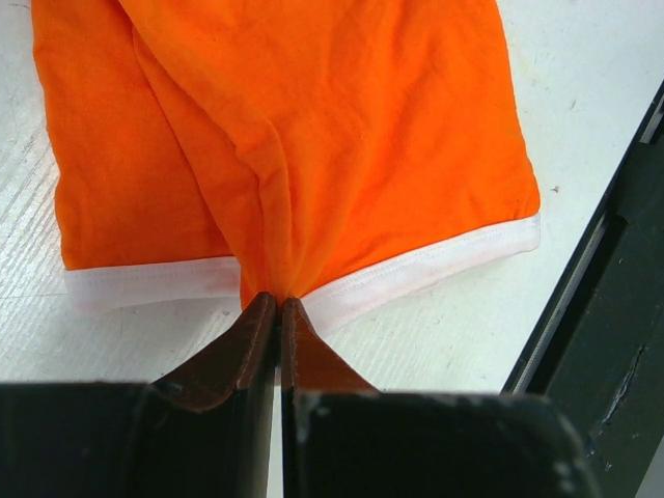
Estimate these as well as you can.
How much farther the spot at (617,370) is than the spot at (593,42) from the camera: 4.2 cm.
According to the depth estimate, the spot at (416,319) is 24.0 cm from the camera.
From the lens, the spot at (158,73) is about 16.5 cm away.
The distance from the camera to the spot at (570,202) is 28.2 cm.
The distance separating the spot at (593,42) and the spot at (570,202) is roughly 9.5 cm.
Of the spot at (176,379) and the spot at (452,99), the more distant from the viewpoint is the spot at (452,99).
